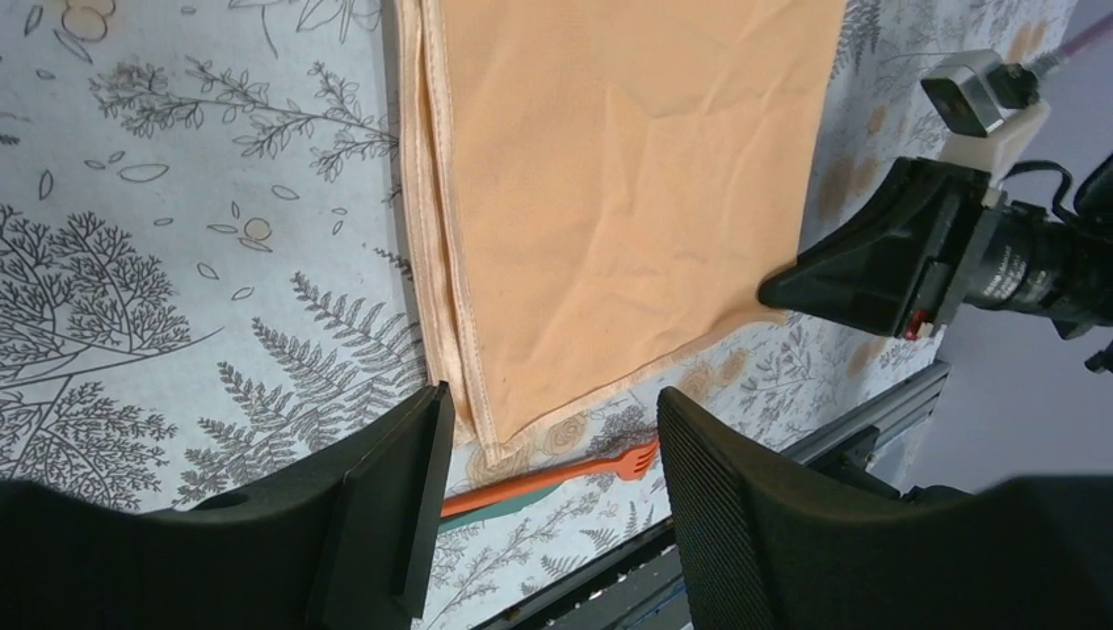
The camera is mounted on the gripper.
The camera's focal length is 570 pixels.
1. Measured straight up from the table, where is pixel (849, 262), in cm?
4.7 cm
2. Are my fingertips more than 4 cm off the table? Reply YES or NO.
YES
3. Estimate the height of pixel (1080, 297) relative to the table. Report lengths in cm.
14.2 cm
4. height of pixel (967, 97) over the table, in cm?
6.8 cm
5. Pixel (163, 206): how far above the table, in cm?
0.0 cm
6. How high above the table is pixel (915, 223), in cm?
7.1 cm
